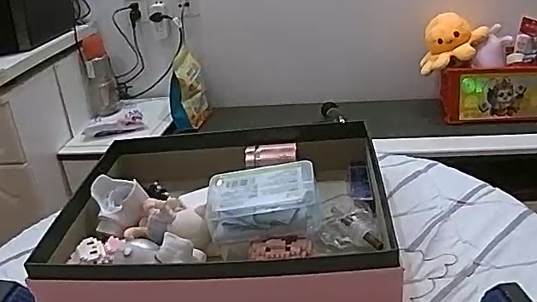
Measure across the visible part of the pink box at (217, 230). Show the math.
Physical size ~ 29.2 cm
Edge pixels: (41, 241), (390, 220)
Size in pixels = sqrt((390 - 41)**2 + (241 - 220)**2) = 350 px
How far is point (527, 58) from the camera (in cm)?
134.4
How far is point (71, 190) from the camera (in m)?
1.532
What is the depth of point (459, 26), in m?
1.323
